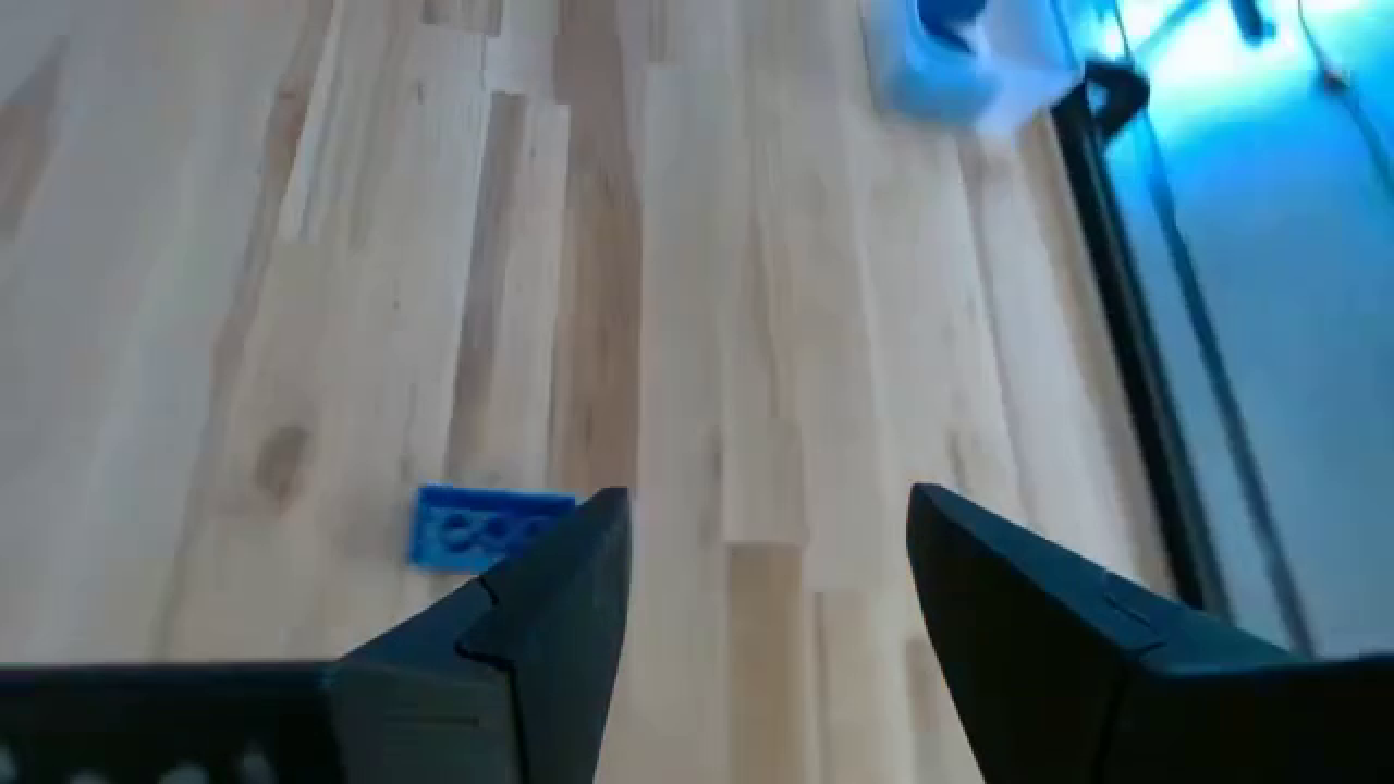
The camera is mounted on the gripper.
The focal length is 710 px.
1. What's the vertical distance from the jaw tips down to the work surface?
22.6cm.
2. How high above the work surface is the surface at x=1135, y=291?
1.5cm.
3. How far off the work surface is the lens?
32.5cm.
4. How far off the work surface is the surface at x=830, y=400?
0.0cm.
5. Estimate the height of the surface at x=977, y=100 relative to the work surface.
3.5cm.
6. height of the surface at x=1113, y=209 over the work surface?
1.6cm.
